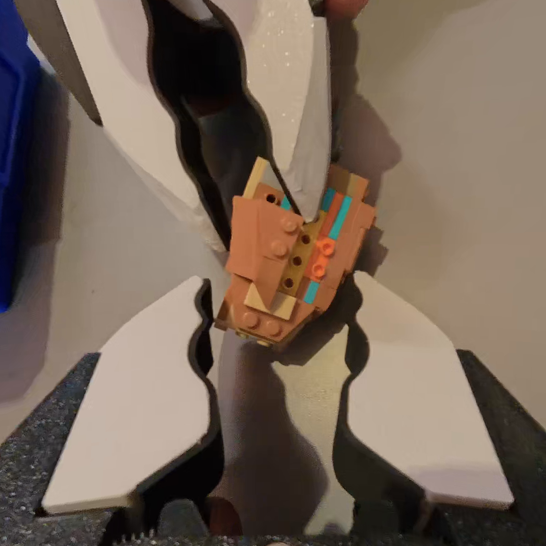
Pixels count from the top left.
Q: The grey counter near (518, 295) is less than 20 centimeters from camera, true?
A: Yes
B: No
A: A
Q: The brick model near (290, 260) is less than 30 centimeters from camera, true?
A: No
B: Yes
A: B
Q: The spot at pixel (442, 204) is less than 30 centimeters from camera, true?
A: Yes
B: No
A: A
Q: The spot at pixel (466, 334) is less than 7 centimeters from camera, true?
A: No
B: Yes
A: A
